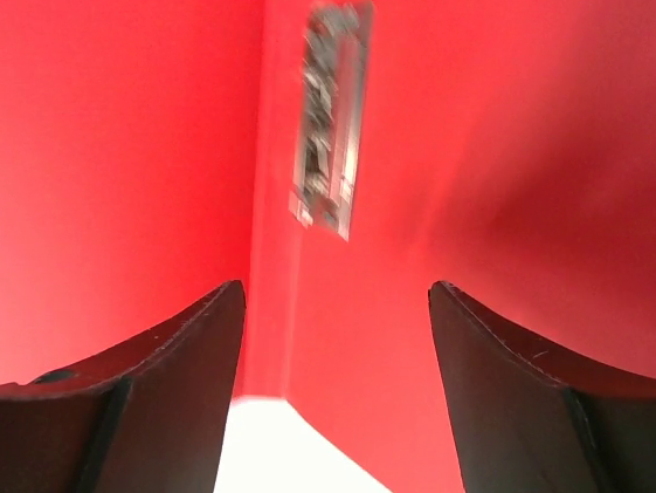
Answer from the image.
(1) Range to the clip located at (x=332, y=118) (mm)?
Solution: 196
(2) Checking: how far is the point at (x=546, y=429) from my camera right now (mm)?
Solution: 66
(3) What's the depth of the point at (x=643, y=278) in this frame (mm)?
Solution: 119
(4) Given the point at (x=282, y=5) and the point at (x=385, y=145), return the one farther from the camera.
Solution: point at (x=282, y=5)
